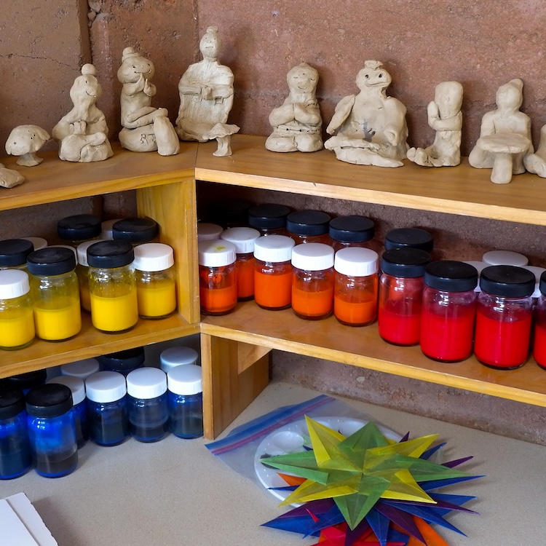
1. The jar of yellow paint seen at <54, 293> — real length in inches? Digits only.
3.6
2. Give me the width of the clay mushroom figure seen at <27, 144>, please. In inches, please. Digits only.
1.6
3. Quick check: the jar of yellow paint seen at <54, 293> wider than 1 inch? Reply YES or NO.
YES.
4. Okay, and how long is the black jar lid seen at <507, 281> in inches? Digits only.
2.2
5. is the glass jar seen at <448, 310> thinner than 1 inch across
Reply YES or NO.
NO.
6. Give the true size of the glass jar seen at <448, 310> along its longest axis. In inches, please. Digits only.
3.7
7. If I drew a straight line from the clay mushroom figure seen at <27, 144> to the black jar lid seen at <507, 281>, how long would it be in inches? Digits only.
18.4
